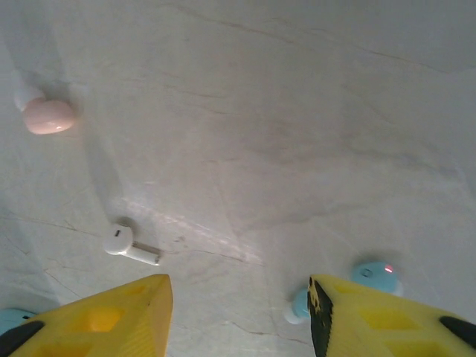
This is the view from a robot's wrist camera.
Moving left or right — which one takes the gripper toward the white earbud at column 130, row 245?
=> Left
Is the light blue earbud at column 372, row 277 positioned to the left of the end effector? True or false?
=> False
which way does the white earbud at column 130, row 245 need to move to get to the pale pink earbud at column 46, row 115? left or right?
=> Left
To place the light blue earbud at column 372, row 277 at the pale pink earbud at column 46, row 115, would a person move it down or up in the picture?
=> Up
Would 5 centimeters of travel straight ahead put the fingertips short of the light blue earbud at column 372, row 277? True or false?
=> False
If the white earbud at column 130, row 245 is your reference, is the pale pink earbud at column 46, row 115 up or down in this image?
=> Up
